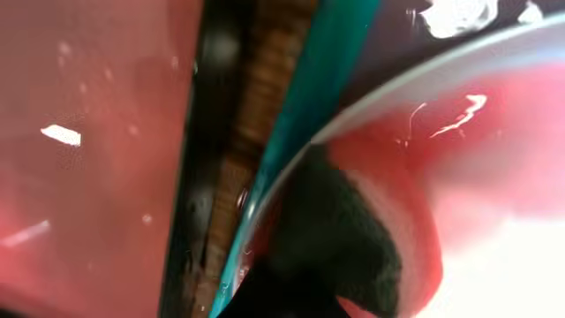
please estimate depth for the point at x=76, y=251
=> 13.7 cm.
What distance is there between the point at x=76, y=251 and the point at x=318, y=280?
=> 12.9 cm.
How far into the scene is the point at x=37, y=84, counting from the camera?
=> 10.8 cm.
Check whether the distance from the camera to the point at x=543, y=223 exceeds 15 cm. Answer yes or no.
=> No.
